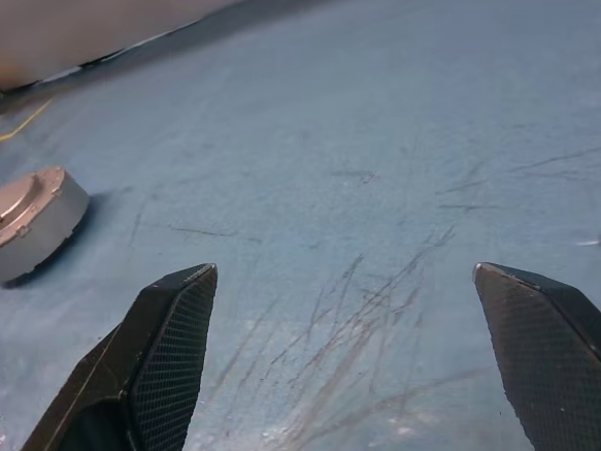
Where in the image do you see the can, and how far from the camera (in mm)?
(24, 225), 270 mm

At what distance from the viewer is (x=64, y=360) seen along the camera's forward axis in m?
0.217

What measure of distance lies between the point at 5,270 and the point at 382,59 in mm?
305

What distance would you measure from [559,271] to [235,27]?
49.3 cm

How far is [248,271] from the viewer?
0.206 meters

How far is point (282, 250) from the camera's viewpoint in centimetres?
20.7

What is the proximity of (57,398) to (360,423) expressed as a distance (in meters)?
0.103

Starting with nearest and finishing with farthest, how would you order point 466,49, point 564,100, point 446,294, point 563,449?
point 563,449
point 446,294
point 564,100
point 466,49

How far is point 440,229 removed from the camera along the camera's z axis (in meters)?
0.176

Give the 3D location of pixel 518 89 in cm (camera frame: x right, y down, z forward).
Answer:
(11.6, -7.2, 21.7)

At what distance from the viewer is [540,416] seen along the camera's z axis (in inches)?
3.07

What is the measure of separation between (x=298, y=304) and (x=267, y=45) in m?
0.332

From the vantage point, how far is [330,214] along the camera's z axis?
0.210 m

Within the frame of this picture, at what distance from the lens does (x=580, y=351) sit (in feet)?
0.217

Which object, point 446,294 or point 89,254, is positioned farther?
point 89,254

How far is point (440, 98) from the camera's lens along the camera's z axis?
0.784 feet

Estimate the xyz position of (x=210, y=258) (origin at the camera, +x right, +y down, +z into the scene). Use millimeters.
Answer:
(-49, 19, 225)

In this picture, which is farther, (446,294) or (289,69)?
(289,69)
